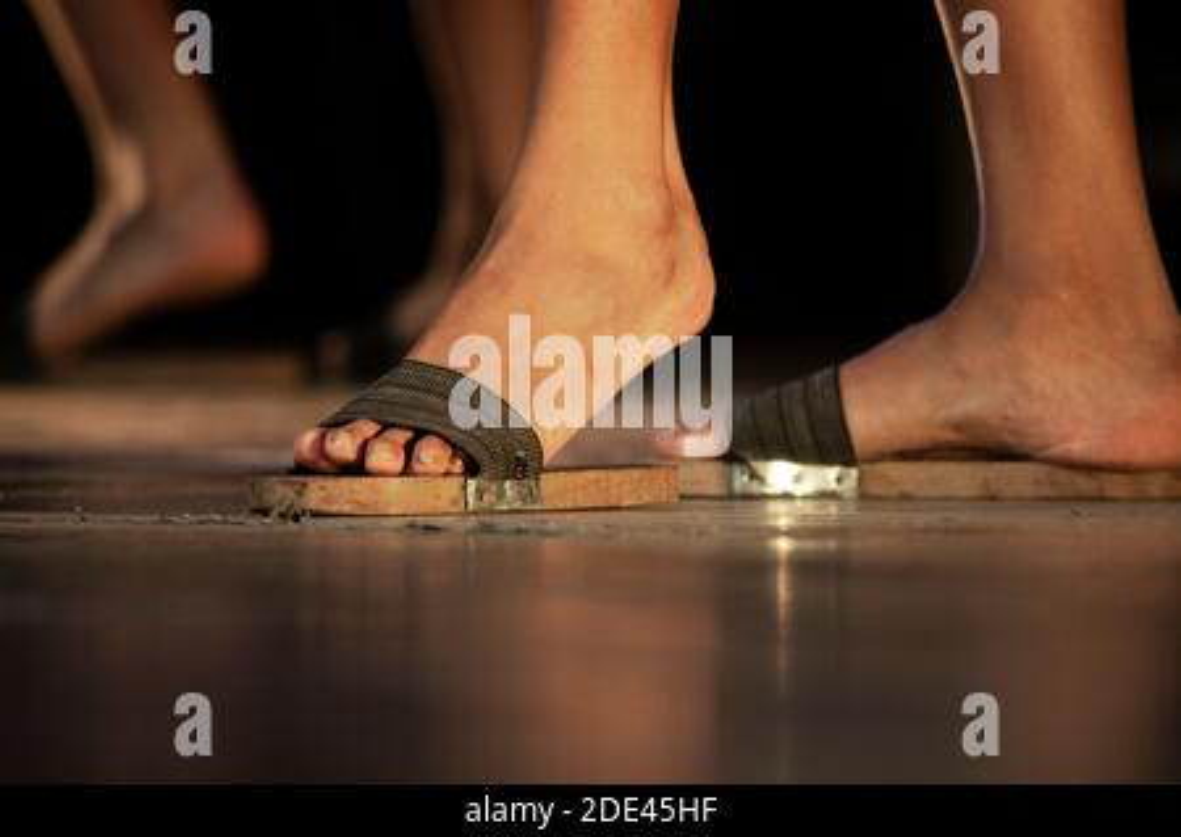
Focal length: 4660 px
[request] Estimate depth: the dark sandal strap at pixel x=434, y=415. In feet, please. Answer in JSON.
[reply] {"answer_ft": 7.7}
